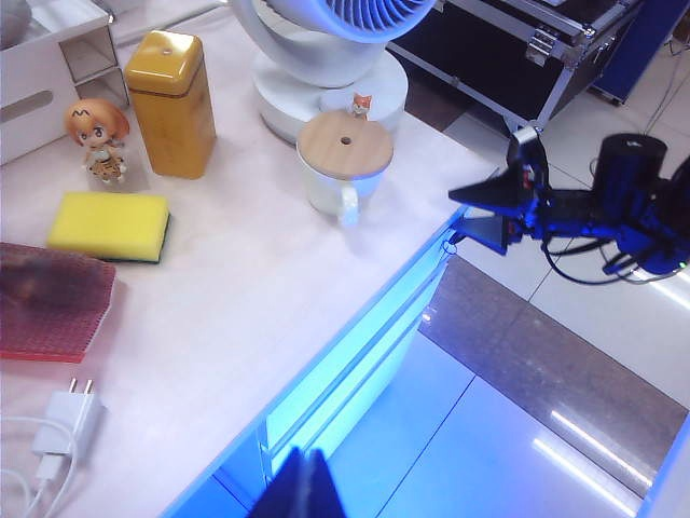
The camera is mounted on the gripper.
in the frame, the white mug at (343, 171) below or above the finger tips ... above
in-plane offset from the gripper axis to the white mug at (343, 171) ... left 0.6 centimeters, down 8.4 centimeters
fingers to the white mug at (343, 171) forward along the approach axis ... 42.0 centimeters
